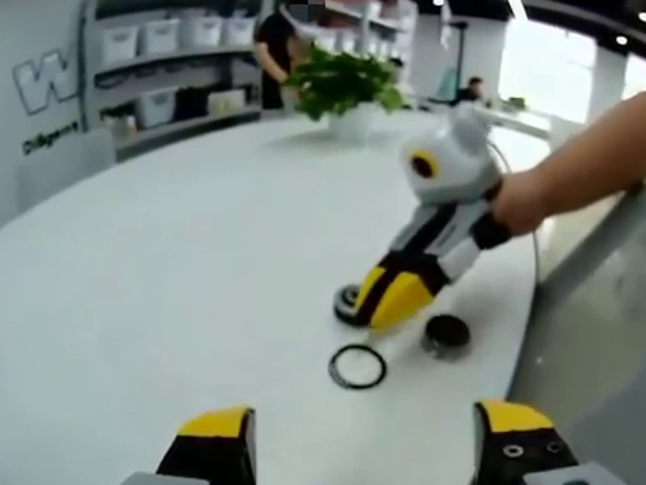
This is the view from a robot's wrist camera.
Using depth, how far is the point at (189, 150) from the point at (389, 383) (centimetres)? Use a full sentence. distance from the point at (189, 150) to the point at (389, 383) is roughly 96.5 cm
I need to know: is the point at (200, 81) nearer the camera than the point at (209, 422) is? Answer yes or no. No.
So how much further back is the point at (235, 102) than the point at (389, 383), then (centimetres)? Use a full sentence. Relative to the point at (389, 383), the point at (235, 102) is further back by 214.8 cm.
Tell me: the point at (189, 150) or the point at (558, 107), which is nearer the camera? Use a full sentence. In the comparison between the point at (189, 150) and the point at (558, 107), the closer to the camera is the point at (189, 150).
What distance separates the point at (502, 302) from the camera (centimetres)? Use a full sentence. The depth at the point at (502, 302) is 29.0 cm.
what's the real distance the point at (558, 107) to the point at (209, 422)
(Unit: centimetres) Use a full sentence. From the point at (558, 107) to the point at (209, 422) it is 550.1 cm.
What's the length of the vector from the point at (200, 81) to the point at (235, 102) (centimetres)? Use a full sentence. The real-world distance between the point at (200, 81) and the point at (235, 102) is approximately 44.9 cm.
